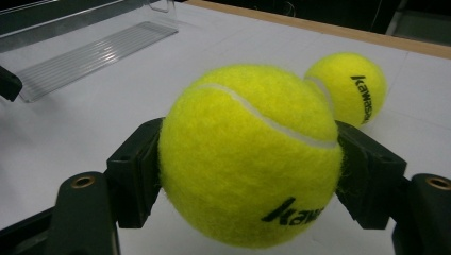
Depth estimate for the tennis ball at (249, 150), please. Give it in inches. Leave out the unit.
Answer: 2.0
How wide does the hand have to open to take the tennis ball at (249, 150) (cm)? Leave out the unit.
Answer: 4.9
